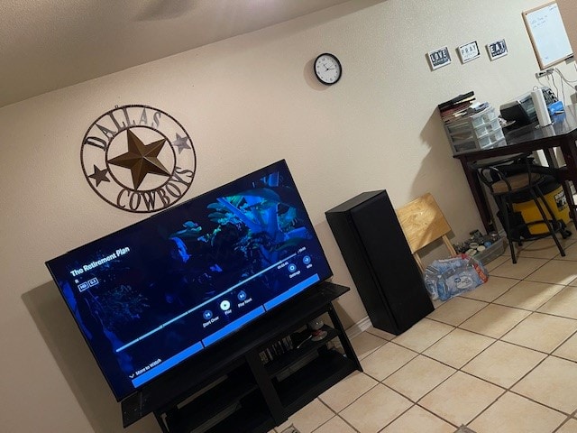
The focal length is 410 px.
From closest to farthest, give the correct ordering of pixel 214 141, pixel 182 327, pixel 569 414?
1. pixel 569 414
2. pixel 182 327
3. pixel 214 141

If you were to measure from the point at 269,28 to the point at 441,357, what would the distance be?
2512 mm

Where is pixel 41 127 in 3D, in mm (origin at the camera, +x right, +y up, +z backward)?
(-1457, 525, -2398)

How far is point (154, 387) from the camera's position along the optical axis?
2.34m

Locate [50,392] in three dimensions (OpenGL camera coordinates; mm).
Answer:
(-1417, -1047, -2412)

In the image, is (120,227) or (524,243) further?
(524,243)

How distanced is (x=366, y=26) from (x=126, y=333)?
2.85 metres

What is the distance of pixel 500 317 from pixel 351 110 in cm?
183

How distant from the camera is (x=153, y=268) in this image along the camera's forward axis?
7.64 ft

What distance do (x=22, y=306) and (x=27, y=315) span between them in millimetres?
61

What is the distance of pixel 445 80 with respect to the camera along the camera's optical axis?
359 cm

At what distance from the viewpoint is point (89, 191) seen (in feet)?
8.18

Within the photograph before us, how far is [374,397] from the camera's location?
7.74 ft

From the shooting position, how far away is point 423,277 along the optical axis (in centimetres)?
324

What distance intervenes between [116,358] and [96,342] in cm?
14

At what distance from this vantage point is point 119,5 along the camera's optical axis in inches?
66.9

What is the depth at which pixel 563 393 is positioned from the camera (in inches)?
73.0

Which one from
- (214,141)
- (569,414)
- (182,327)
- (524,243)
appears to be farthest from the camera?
(524,243)

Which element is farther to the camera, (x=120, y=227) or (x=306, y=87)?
(x=306, y=87)

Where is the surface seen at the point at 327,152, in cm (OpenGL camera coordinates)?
(30, 49, -313)

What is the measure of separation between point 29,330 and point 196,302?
98cm

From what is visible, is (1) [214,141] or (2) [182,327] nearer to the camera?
(2) [182,327]

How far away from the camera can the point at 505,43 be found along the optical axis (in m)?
3.84
